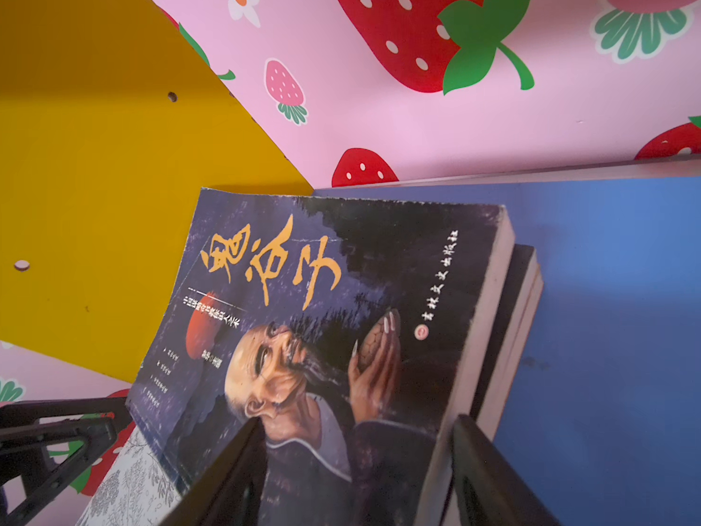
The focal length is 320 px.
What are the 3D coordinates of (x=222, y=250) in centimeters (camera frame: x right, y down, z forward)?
(-7.5, -0.7, 18.8)

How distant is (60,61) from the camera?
0.585 feet

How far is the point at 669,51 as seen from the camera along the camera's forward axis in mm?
233

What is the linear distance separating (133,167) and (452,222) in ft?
0.682

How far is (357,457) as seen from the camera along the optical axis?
99mm

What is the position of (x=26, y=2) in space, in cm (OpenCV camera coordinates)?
(-16.8, -12.7, 16.6)

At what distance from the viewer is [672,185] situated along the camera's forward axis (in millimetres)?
130

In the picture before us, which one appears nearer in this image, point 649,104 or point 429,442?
point 429,442

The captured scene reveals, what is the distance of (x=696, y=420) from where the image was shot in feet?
0.312

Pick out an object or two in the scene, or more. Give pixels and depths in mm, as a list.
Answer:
- dark portrait book (326, 322): 123 mm

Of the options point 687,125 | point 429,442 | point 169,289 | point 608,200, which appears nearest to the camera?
point 429,442

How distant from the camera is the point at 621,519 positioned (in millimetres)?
95

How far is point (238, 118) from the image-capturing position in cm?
25.0

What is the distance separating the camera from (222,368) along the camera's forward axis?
6.12 inches

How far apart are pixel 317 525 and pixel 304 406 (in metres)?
0.033

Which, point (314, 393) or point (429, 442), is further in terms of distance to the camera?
point (314, 393)

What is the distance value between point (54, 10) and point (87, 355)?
18.5 centimetres

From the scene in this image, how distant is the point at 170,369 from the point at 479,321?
0.574 ft
